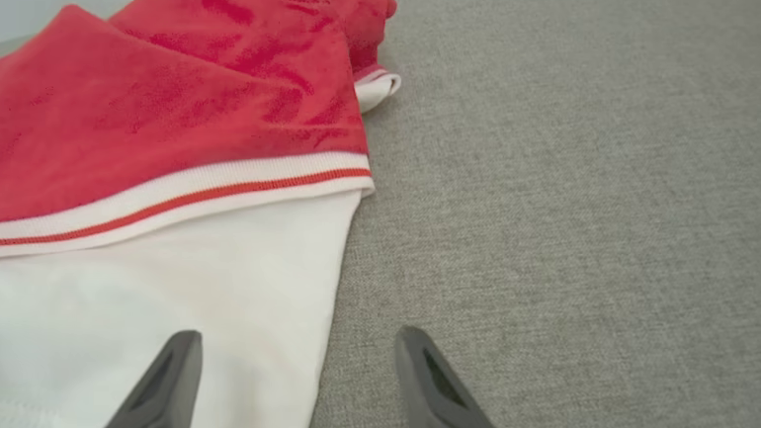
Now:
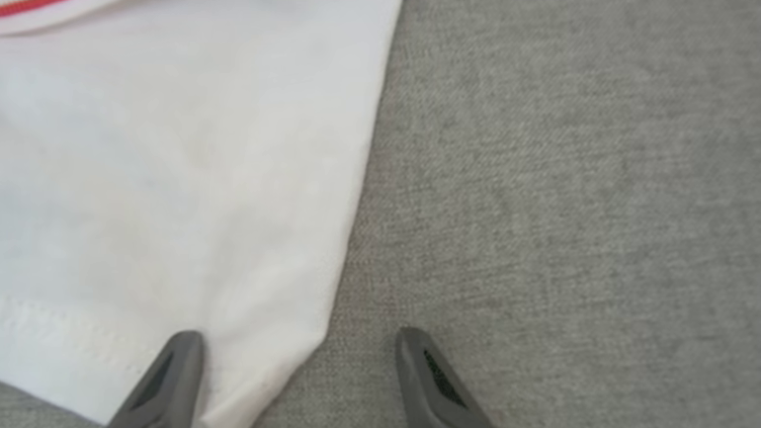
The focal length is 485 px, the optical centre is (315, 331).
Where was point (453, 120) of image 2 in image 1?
[387, 314]
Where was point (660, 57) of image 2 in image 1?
[518, 273]
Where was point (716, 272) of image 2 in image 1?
[559, 413]
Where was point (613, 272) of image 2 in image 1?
[493, 414]
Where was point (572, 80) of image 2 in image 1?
[463, 288]
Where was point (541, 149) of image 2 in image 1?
[444, 333]
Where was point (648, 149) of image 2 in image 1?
[512, 333]
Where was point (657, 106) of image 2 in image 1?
[517, 305]
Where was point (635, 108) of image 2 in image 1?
[503, 306]
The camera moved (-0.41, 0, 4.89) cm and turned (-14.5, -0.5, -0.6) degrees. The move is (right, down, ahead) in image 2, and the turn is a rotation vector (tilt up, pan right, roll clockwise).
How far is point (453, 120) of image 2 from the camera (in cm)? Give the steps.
In image 1: (387, 314)
Lens distortion: small
With the camera's turn undone = (387, 314) rotated by (14.5, 0.5, 0.6) degrees = (395, 188)
Shift in y = 188 - 120 = 68 px
Pixels from centre = 188 - 331 = -143 px
Depth = (focal length * move down - pixels from centre * move ahead) / shift = (485 * 0 - (-143) * 4.89) / 68 = (0 - (-699.27)) / 68 = 699.27 / 68 = 10.3 cm
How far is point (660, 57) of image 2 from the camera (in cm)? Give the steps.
In image 1: (518, 273)
Lens distortion: too large to triangulate
Depth: about 9.7 cm
